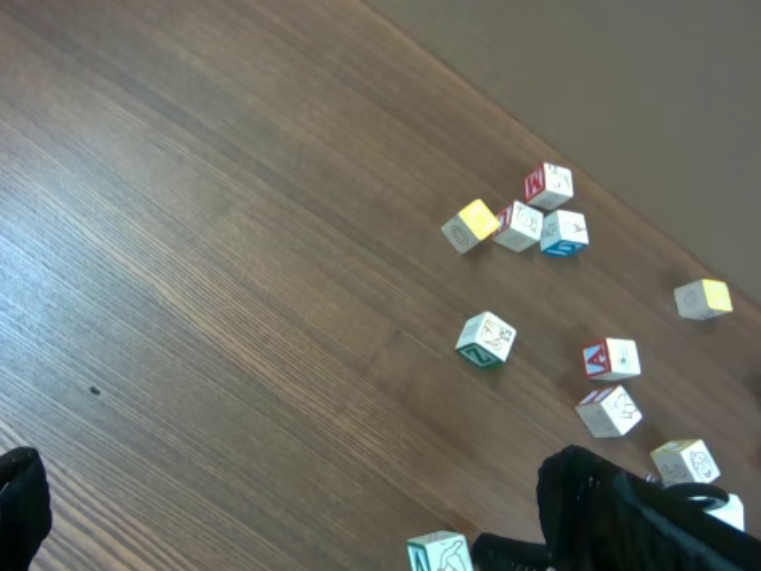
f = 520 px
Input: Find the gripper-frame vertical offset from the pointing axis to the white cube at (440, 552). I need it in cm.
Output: The up/down move of the end effector in its own frame that lines it up with the white cube at (440, 552) is 22.8 centimetres down.
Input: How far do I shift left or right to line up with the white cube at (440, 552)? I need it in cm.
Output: From here, 9.0 centimetres to the right.
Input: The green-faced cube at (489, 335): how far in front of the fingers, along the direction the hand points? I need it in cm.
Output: Estimated 27.8 centimetres.
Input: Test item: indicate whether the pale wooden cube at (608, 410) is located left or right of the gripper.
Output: From what I can see, right.
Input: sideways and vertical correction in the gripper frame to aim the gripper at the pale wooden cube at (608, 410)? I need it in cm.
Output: Shift 24.4 centimetres to the right and 19.5 centimetres down.
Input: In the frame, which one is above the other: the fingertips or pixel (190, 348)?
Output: Pixel (190, 348) appears above the fingertips in the frame.
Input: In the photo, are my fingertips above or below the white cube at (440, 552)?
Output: In the photo, the fingertips are above the white cube at (440, 552).
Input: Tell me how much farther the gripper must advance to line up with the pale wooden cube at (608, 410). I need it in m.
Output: 0.259 metres ahead.
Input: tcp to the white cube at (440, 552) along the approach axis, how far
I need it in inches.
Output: Something like 6.2 inches.
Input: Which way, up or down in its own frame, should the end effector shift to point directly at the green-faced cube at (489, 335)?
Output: It's down.
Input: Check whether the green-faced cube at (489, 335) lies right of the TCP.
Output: yes
